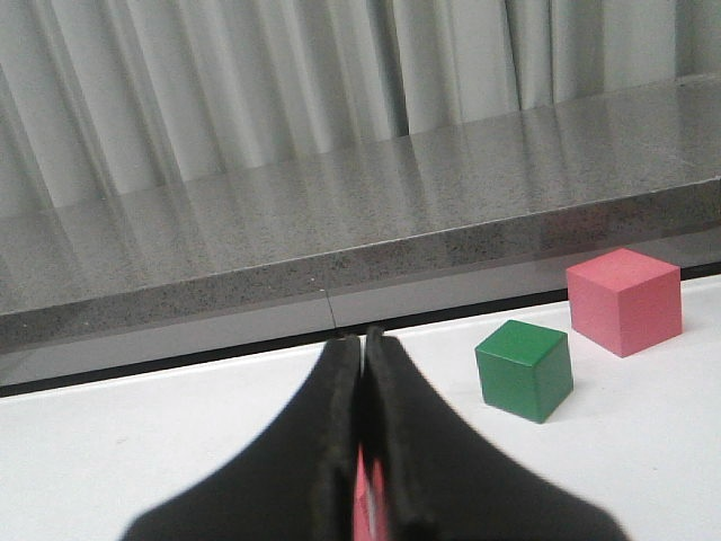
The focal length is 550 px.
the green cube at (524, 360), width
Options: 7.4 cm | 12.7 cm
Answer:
7.4 cm
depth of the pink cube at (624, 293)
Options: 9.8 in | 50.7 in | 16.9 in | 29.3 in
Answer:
16.9 in
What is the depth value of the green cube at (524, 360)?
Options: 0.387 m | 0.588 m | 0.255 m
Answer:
0.387 m
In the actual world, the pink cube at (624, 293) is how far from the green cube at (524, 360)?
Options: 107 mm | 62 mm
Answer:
107 mm
